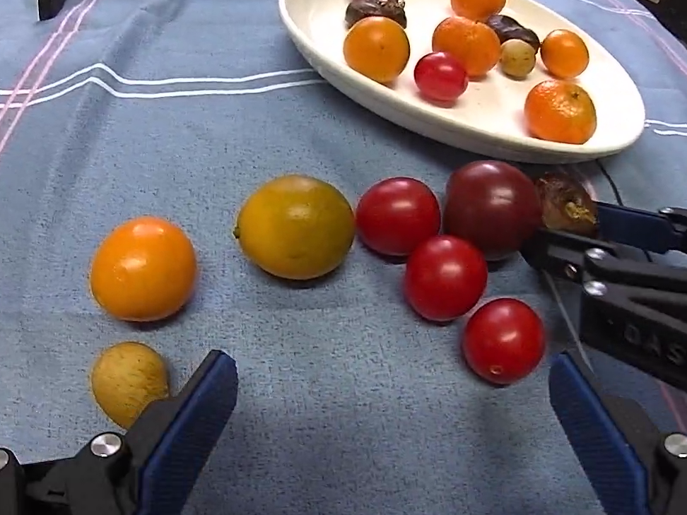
Input: Between saying the red tomato seen at 447,271 is on the photo's right and saying it is on the photo's left, which is accurate, the first or the second?
Output: the first
Input: Which side edge of the image, left or right, would the red tomato seen at 447,271 reach if pushed sideways along the longest route out?
Output: left
